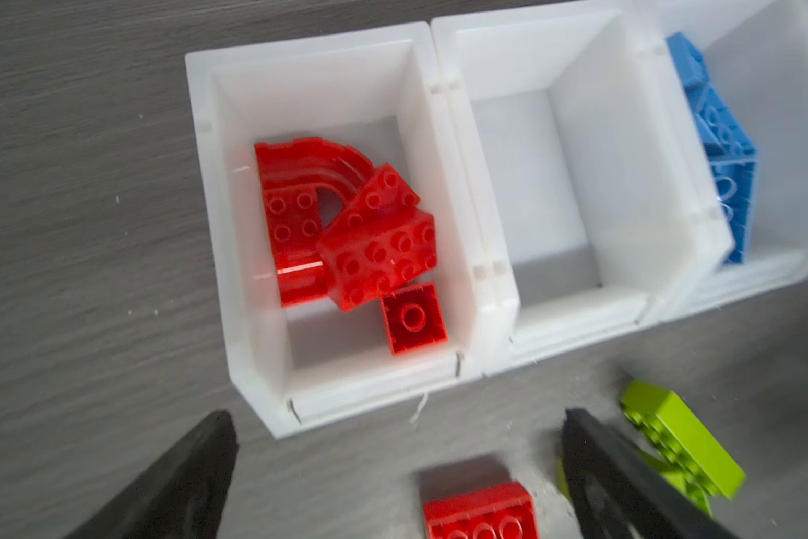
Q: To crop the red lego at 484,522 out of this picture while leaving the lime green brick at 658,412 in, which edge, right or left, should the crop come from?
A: left
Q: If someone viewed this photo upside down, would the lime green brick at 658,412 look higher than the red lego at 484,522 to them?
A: no
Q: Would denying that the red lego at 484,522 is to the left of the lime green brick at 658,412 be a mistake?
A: yes
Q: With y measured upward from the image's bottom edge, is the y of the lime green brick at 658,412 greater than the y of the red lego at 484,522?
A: yes
